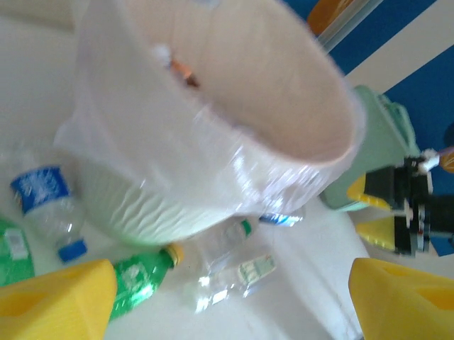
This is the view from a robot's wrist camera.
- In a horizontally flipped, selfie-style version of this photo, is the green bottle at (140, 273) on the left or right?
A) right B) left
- A
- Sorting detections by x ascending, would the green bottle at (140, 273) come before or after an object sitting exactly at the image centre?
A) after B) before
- B
